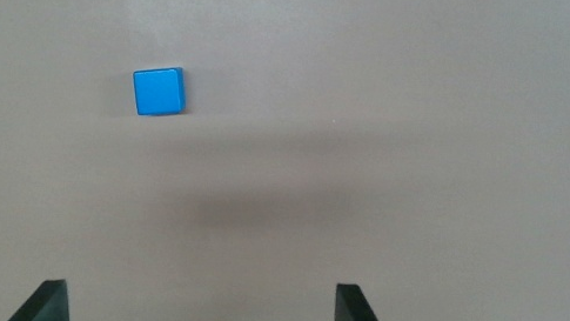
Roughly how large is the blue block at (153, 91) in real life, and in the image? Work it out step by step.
Real size ~ 5.4 cm
Opposite edges: (136, 93), (184, 89)
Apparent size = sqrt((184 - 136)**2 + (93 - 89)**2) = 48 px
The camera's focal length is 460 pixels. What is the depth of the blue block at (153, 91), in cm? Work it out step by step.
Distance = focal length * real size / apparent size = 460 * 5.4 / 48 = 51.8 cm
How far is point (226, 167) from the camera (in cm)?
57.4
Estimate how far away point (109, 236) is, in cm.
59.0
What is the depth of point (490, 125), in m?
0.561
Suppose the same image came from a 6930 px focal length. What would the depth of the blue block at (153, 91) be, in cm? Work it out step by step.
Distance = focal length * real size / apparent size = 6930 * 5.4 / 48 = 779.6 cm
